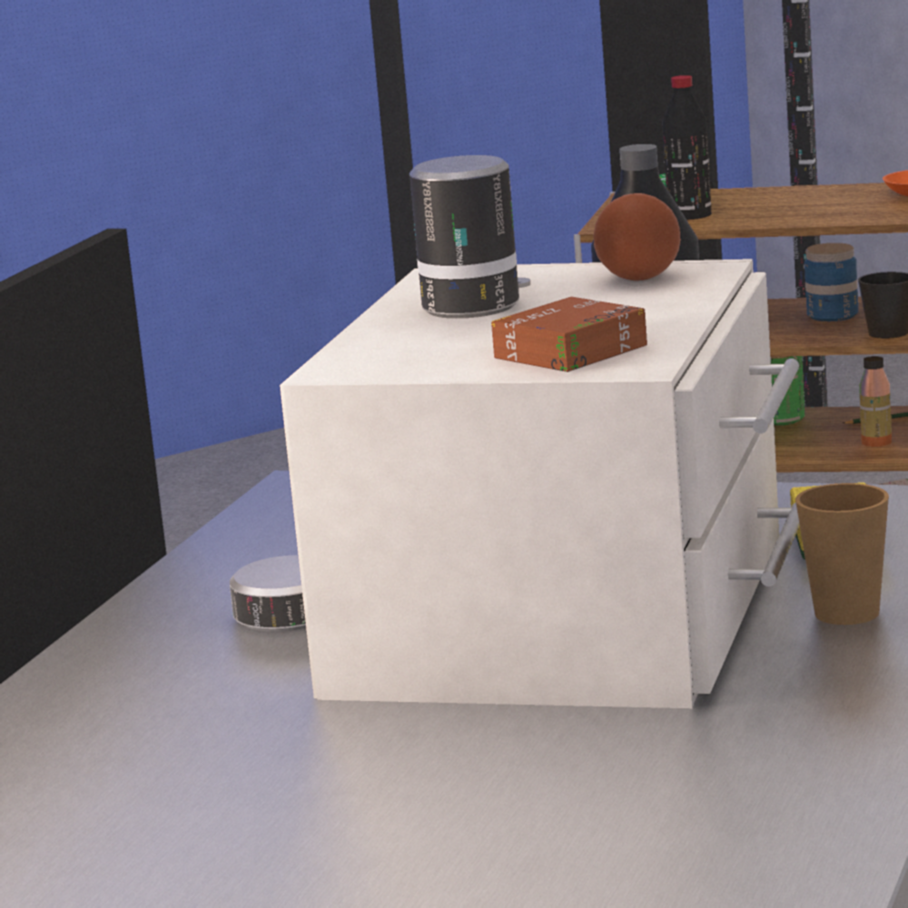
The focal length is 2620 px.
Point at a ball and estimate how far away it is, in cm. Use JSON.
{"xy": [636, 237], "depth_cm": 197.5}
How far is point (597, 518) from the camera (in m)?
1.772
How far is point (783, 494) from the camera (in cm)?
222.7
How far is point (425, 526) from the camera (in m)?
1.807
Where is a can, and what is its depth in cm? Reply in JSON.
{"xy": [269, 595], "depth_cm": 199.9}
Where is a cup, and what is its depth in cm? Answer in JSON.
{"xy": [843, 549], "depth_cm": 189.8}
